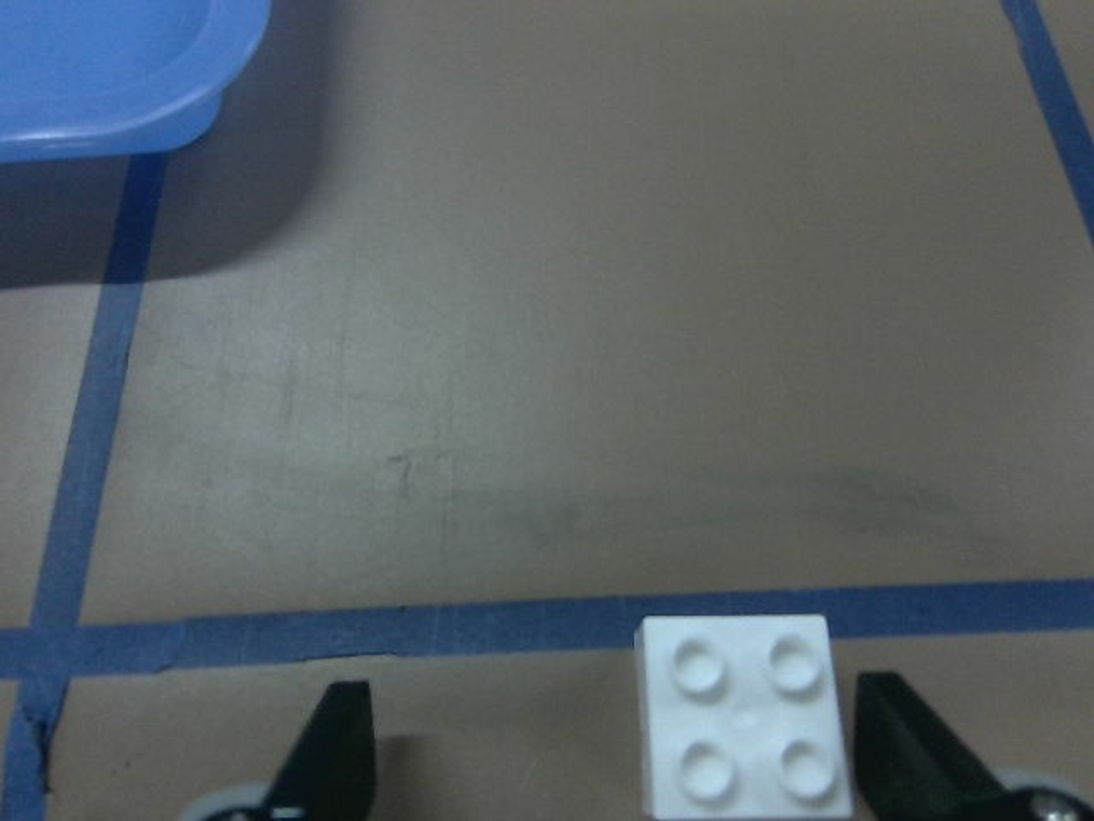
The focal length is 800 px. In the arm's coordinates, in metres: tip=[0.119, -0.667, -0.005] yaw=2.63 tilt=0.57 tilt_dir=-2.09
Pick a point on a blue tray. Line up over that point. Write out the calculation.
Blue tray: pixel (99, 76)
Spot straight below the gripper: (609, 696)
Gap right in the image ≈ -0.133 m
Gap up in the image ≈ 0.161 m
Image right, in the arm's axes = (cos(yaw), sin(yaw)) = (cos(2.63), sin(2.63)) = (-0.872, 0.490)
Image up, in the arm's axes = (-sin(yaw), cos(yaw)) = (-0.490, -0.872)
Move = gap right × image right + gap up × image up = -0.133 × (-0.872, 0.490) + 0.161 × (-0.490, -0.872) = (0.037, -0.206) m
New position = tip + move = (0.119, -0.667) + (0.037, -0.206) = (0.156, -0.873) m
Distance to move = √(0.037² + (-0.206)²) = 0.209 m
Already lined up (within 0.02 m)? 0.209 ≥ 0.02, so no
